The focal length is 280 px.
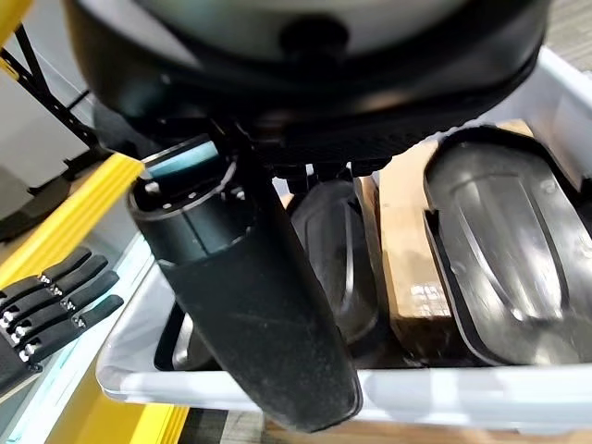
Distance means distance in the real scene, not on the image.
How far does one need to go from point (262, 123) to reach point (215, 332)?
5.0cm

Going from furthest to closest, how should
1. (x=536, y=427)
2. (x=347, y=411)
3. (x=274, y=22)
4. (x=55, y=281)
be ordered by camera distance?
1. (x=55, y=281)
2. (x=536, y=427)
3. (x=347, y=411)
4. (x=274, y=22)

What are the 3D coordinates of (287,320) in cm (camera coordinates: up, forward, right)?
(-2.3, 6.9, -0.2)

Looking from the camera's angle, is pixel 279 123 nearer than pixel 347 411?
Yes

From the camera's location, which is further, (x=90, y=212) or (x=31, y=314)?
(x=90, y=212)

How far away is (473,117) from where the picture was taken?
6.1 centimetres

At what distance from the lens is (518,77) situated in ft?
0.185

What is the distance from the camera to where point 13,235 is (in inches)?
22.50

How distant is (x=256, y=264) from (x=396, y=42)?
5.1cm

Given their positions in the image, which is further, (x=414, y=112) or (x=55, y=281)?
(x=55, y=281)

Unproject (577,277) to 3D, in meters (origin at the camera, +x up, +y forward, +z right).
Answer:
(-0.034, 0.192, 0.198)

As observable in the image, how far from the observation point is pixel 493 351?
188 mm

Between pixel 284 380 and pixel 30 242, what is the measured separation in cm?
59.2

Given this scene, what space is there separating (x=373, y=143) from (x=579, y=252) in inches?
9.07

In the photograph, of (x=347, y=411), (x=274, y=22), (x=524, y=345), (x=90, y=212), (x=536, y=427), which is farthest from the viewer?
(x=90, y=212)

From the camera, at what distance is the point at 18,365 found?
0.712 ft

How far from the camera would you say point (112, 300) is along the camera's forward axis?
0.266 meters

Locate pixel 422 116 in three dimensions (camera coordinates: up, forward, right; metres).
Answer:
(0.025, 0.061, 0.028)

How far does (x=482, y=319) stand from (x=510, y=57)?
204mm

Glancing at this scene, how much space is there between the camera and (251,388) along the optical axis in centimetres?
7.8

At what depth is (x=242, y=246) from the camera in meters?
0.061

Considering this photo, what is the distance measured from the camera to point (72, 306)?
0.248 meters
